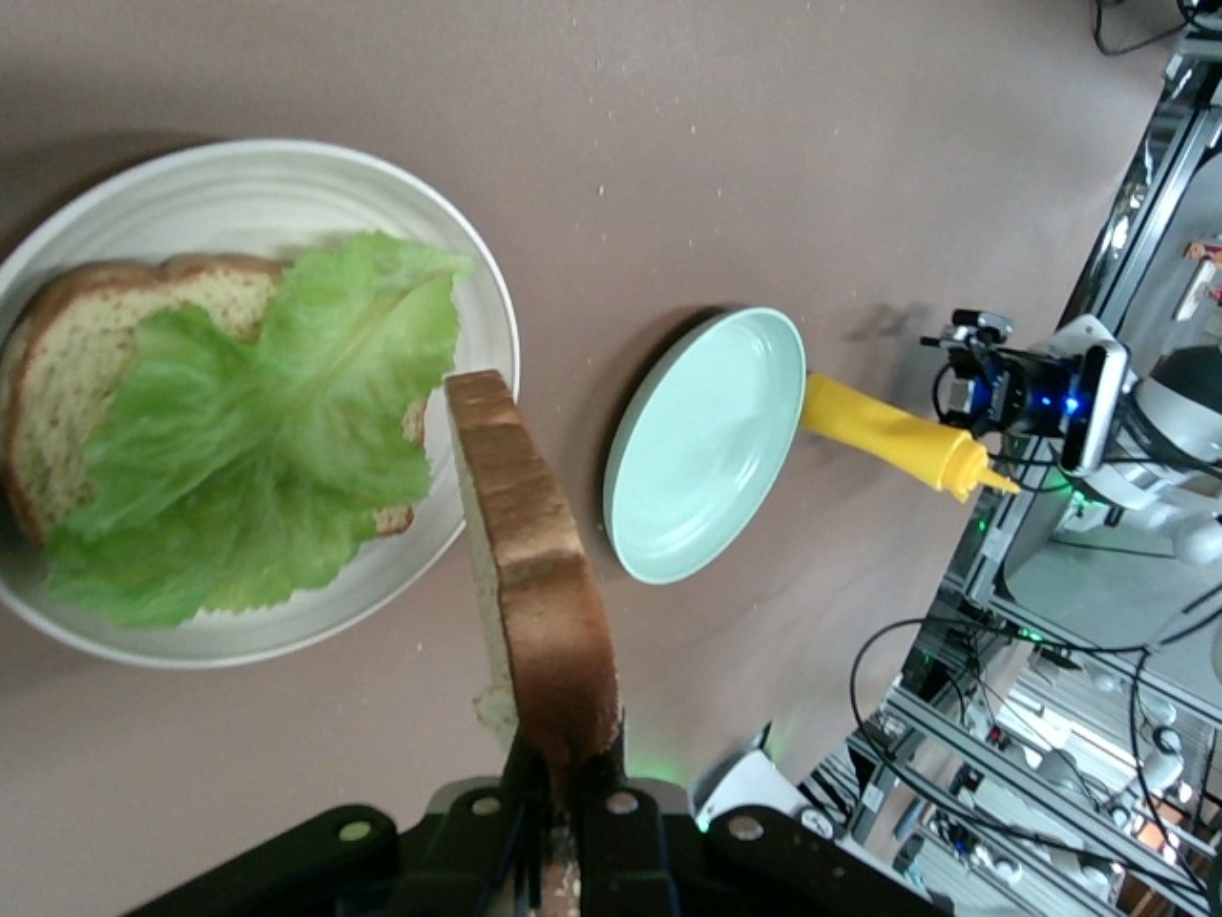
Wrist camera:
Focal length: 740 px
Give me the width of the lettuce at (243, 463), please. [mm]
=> 103 millimetres.
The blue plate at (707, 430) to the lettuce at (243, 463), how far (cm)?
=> 32.3 centimetres.
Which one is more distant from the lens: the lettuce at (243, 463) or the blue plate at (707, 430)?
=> The blue plate.
